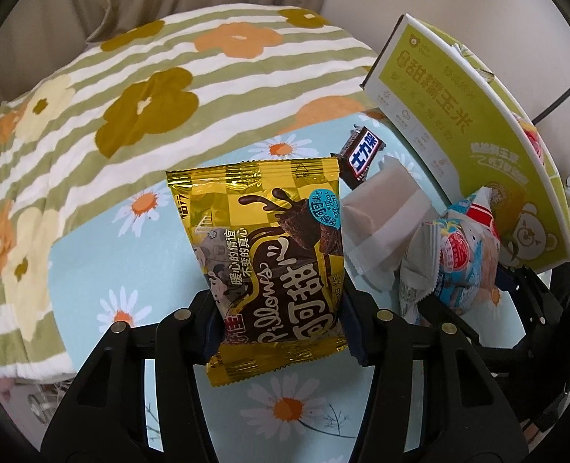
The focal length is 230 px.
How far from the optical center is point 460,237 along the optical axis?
0.106 meters

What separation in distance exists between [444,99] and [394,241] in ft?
0.490

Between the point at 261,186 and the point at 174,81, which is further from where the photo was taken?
the point at 174,81

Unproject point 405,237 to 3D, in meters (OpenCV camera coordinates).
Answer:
(0.088, 0.006, 0.151)

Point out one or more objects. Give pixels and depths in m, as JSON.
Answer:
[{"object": "gold cocoa pillow snack bag", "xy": [273, 254], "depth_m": 0.088}, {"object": "green striped flower blanket", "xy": [118, 99], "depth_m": 0.386}, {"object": "dark chocolate bar", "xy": [362, 154], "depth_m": 0.187}, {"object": "white packet", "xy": [385, 225], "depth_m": 0.150}, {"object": "light blue daisy cloth", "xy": [111, 254], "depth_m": 0.139}]

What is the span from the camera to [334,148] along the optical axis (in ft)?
0.682

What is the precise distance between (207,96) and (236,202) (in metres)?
0.479

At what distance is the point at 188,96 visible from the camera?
0.420 metres

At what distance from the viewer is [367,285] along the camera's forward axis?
16.6 cm

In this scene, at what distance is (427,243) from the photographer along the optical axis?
0.399 ft

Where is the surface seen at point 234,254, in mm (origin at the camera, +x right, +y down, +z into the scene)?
(-20, 9, 86)

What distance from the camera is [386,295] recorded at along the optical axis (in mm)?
166

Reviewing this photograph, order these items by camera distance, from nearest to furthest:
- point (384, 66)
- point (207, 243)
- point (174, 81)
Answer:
point (207, 243)
point (384, 66)
point (174, 81)

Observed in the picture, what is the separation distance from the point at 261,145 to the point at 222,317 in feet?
0.559

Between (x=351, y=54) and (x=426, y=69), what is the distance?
2.139 ft

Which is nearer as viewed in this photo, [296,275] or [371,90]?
[296,275]

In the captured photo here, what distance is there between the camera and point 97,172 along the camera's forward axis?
312 millimetres

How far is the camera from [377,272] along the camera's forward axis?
0.157m
